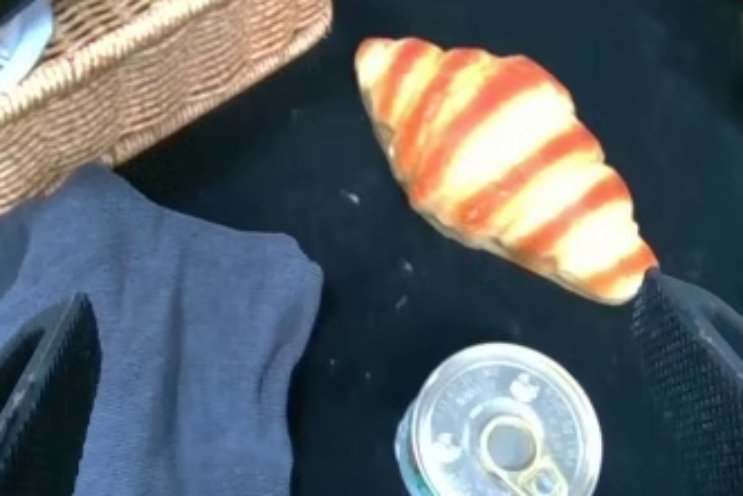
If the picture stays fixed, which way must the frame move to put the croissant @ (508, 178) in the centre, right or left?

right

Which way, left or right, should you tell someone standing in front of the camera and facing it to turn so the croissant is straight ahead?

left

